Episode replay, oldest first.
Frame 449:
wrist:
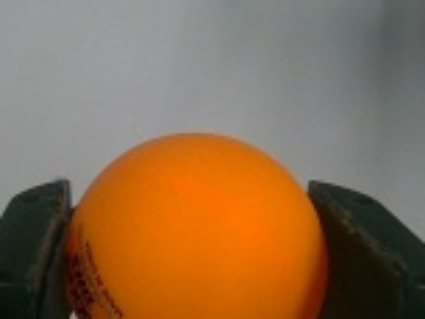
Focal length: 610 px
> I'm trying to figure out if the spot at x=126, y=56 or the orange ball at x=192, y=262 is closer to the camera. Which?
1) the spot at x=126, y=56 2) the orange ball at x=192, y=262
2
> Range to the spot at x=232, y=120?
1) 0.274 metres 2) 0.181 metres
1
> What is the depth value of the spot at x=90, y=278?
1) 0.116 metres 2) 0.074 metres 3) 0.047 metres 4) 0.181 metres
2
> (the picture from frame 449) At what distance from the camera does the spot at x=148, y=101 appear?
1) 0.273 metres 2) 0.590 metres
1
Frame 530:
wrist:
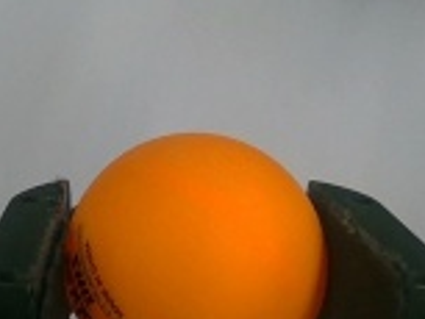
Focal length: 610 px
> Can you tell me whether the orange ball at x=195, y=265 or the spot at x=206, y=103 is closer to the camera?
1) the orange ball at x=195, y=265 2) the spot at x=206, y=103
1
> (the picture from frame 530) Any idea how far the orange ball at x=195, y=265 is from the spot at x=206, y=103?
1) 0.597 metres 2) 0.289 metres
2
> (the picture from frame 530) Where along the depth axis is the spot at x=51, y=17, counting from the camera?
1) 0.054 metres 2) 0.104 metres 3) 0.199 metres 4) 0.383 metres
4
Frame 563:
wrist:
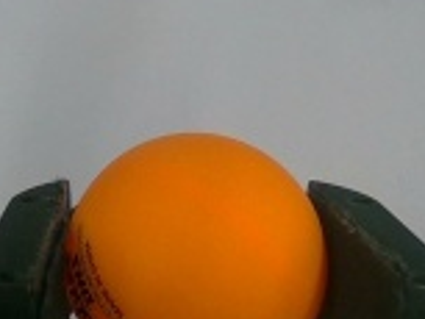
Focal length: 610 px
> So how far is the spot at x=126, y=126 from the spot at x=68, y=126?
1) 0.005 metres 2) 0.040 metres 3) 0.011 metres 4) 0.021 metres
2
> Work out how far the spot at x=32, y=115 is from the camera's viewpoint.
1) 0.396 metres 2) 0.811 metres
1
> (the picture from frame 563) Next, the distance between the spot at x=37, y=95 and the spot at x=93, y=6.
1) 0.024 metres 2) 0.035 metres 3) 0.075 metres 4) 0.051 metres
3
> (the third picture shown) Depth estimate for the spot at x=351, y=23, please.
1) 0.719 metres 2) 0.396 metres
2
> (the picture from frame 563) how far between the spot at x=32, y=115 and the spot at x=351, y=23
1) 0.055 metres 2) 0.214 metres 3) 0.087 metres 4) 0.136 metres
2
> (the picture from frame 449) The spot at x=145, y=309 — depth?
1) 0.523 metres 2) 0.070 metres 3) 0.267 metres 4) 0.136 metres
2
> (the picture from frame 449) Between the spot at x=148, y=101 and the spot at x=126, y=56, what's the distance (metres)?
0.026 metres
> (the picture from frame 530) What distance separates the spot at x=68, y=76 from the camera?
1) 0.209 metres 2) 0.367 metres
2
